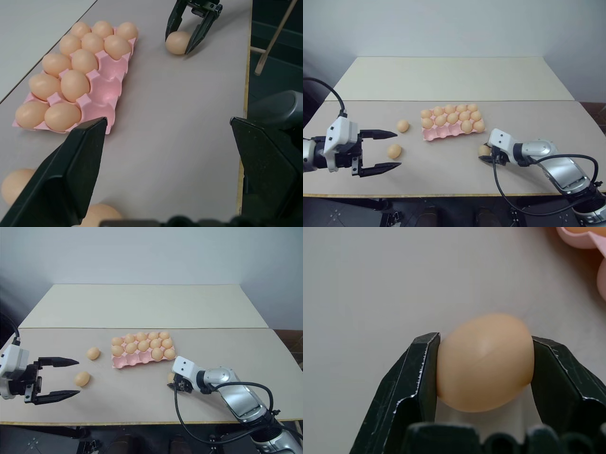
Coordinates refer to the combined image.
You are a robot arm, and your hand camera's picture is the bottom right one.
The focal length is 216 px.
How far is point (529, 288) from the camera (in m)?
0.128
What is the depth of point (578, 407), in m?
0.061
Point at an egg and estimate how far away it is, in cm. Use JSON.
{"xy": [484, 361], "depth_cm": 7.6}
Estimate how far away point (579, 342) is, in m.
0.120
